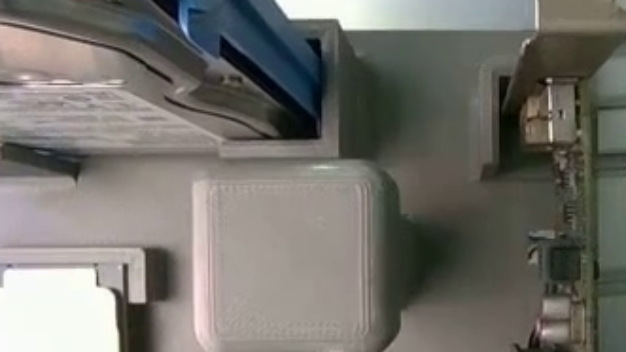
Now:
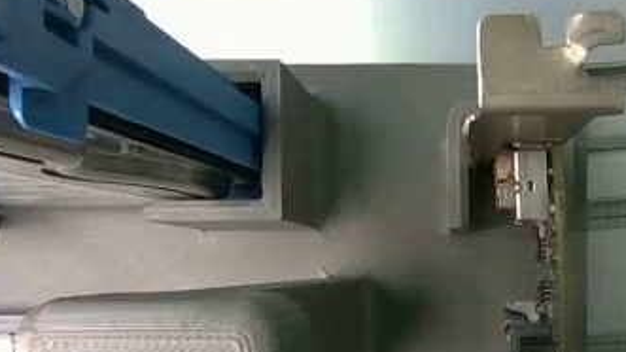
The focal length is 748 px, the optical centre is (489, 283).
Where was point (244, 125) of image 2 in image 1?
[310, 74]
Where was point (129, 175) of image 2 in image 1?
[223, 107]
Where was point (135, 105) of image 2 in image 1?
[245, 38]
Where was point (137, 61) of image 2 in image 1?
[249, 2]
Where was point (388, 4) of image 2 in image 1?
out of view
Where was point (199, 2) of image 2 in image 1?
out of view
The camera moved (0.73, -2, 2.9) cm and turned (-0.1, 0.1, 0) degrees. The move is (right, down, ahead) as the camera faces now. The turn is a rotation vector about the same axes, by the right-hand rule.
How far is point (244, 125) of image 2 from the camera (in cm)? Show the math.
Match in image 1: (310, 74)
Lens distortion: small
Without the rotation = (310, 74) rotated by (0.1, -0.1, 0) degrees = (309, 73)
Disparity in x = 309 - 244 = 65 px
Pixels from centre = 309 - 489 = -180 px
Depth = (focal length × move right - pixels from centre × move ahead) / disparity = (748 × 0.73 - (-180) × 2.9) / 65 = (546.04 - (-522)) / 65 = 1068.04 / 65 = 16.4 cm
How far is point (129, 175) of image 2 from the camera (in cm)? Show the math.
Match in image 1: (223, 107)
Lens distortion: small
Without the rotation = (223, 107) rotated by (0.1, -0.1, 0) degrees = (221, 106)
Disparity in x = 221 - 129 = 92 px
Pixels from centre = 221 - 489 = -268 px
Depth = (focal length × move right - pixels from centre × move ahead) / disparity = (748 × 0.73 - (-268) × 2.9) / 92 = (546.04 - (-777.2)) / 92 = 1323.24 / 92 = 14.4 cm
